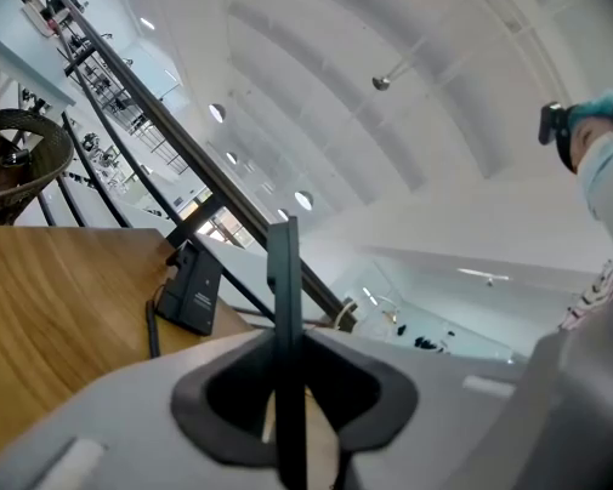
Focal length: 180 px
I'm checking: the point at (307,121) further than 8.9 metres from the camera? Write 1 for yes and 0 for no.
0
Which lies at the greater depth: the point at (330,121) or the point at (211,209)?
The point at (330,121) is further away.
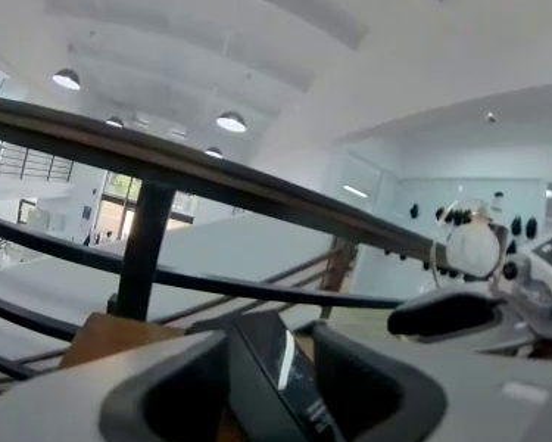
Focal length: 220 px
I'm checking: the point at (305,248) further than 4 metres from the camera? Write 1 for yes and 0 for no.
0
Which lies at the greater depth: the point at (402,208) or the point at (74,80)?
The point at (402,208) is further away.
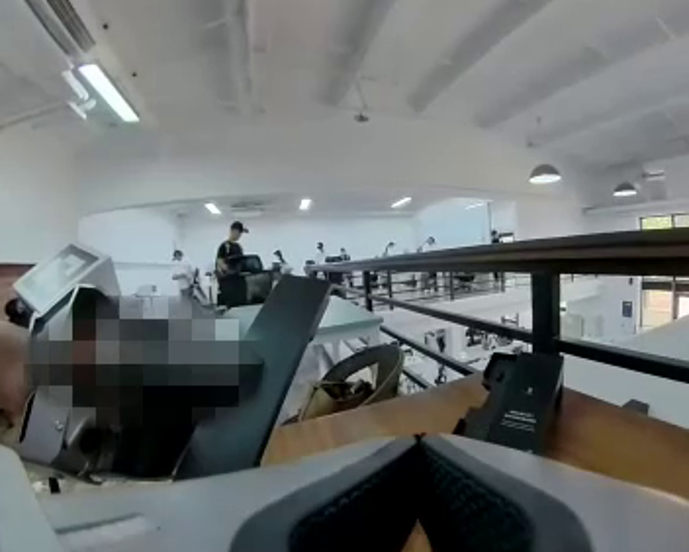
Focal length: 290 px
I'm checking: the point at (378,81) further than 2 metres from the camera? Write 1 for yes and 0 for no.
1
